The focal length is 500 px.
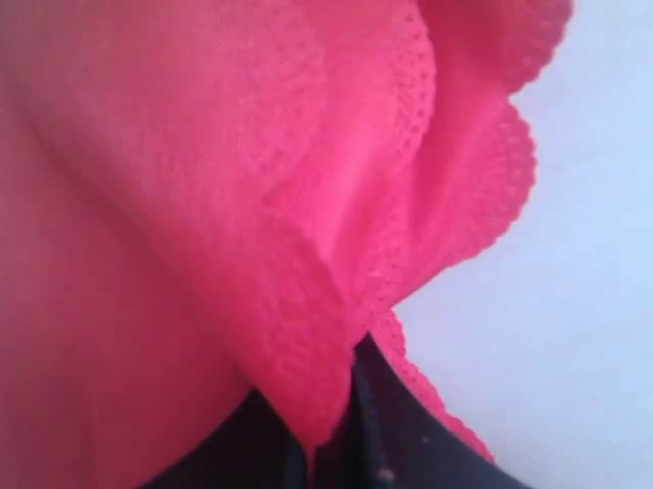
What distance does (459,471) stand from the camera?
63mm

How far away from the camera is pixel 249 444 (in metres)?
0.070

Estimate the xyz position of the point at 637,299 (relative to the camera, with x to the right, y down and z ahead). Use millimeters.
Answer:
(69, 16, 111)

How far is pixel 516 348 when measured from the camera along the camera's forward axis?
4.89 inches

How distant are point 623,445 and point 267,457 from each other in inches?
3.73

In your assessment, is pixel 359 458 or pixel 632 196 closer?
pixel 359 458

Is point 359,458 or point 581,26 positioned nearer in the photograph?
point 359,458

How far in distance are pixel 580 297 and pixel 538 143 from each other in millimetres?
37

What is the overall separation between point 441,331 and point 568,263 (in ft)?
0.116

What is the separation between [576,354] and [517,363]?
1.3 centimetres

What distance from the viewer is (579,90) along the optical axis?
0.112 m

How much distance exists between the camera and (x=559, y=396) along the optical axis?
0.122 metres

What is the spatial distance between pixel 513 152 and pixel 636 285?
0.039m

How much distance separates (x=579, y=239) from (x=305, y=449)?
0.081 meters

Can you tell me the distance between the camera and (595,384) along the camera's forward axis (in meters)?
0.118

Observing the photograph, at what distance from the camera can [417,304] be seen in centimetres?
13.2

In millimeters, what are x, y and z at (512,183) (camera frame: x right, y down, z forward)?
(44, -10, 118)

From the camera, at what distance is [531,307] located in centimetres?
12.2

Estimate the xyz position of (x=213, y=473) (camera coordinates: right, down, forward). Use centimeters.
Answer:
(-1.3, 3.0, 6.2)

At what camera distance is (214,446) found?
0.070 m
